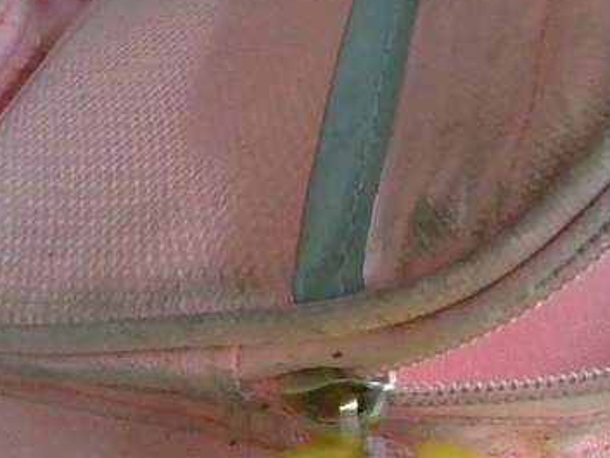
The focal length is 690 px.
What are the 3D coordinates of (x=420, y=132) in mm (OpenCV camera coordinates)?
(15, -12, 86)

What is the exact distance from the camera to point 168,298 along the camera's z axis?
0.307 ft

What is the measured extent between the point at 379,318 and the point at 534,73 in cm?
3.5

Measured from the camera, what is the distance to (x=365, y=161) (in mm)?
87

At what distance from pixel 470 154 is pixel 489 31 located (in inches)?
0.99

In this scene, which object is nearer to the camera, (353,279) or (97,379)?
(353,279)

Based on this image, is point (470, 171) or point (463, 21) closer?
point (470, 171)

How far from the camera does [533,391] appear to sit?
0.294 feet

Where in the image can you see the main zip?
(605, 370)

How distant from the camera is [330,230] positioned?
8.4cm

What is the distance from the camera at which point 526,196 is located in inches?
2.72

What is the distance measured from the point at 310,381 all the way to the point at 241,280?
0.016 metres

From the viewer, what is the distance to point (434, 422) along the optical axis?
0.090 meters

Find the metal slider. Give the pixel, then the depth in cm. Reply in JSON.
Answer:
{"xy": [339, 396], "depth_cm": 8.5}

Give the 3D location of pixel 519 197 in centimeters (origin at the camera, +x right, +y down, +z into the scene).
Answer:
(2.2, -0.3, 7.0)

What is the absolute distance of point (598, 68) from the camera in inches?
2.92

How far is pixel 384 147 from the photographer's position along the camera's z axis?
8.8cm
